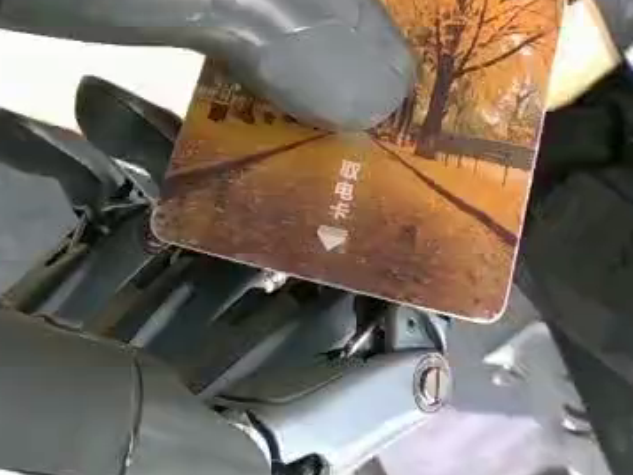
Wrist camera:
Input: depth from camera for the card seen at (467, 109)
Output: 11.8 centimeters
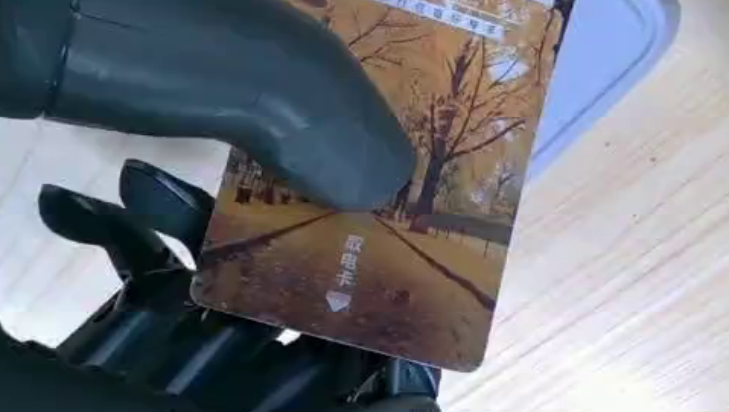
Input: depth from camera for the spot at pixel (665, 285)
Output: 20.7 centimeters
